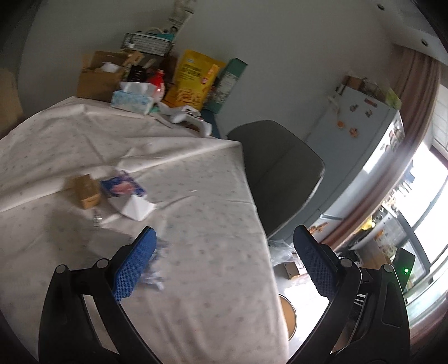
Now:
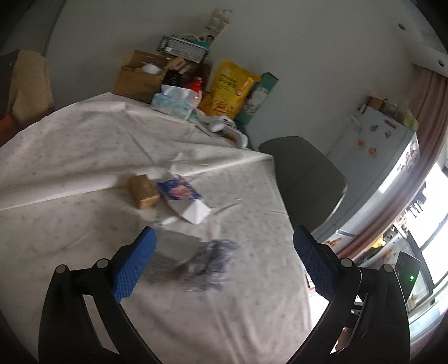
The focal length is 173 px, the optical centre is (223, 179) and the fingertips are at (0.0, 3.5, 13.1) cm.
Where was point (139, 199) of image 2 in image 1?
[81, 199]
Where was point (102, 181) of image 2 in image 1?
[53, 185]
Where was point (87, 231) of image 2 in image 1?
[40, 233]
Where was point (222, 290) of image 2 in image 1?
[163, 290]
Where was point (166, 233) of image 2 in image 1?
[98, 231]
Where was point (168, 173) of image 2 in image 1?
[114, 170]
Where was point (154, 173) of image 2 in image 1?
[101, 172]
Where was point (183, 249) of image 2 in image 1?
[110, 247]
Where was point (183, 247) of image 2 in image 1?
[111, 244]
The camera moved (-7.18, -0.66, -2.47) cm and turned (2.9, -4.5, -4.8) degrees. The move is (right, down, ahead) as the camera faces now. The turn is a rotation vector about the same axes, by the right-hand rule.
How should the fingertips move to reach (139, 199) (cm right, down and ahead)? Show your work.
In image 1: (81, 199)
Lens distortion: too large to triangulate
Estimated depth ≈ 22.0 cm
Right of the camera ≈ -11.8 cm
Down from the camera ≈ 2.8 cm
From the fingertips = (right, down, depth) - fingertips = (-11.8, 2.8, 22.0) - (0.0, 3.5, 13.1) = (-11.8, -0.7, 8.9) cm
Would closing now pinch that exact spot? no
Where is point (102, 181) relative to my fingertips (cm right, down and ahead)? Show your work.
In image 1: (53, 185)
Lens distortion: too large to triangulate
Estimated depth ≈ 21.3 cm
Right of the camera ≈ -18.2 cm
Down from the camera ≈ 0.2 cm
From the fingertips = (right, down, depth) - fingertips = (-18.2, 0.2, 21.3) - (0.0, 3.5, 13.1) = (-18.2, -3.3, 8.2) cm
Would closing now pinch that exact spot? no
